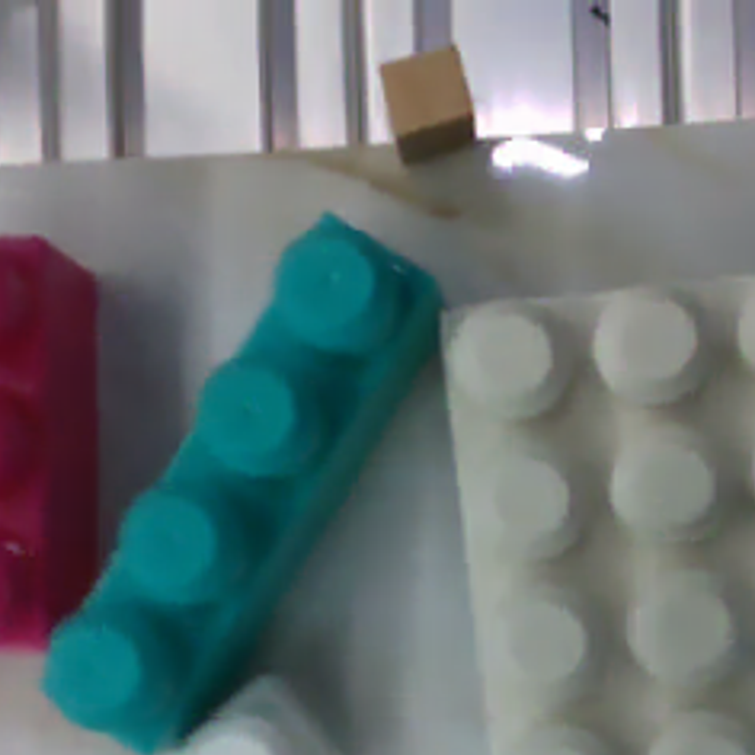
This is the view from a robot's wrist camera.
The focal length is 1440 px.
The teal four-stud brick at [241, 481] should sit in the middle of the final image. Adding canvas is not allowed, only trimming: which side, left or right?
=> right
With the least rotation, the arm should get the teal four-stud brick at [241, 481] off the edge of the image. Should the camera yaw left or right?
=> right
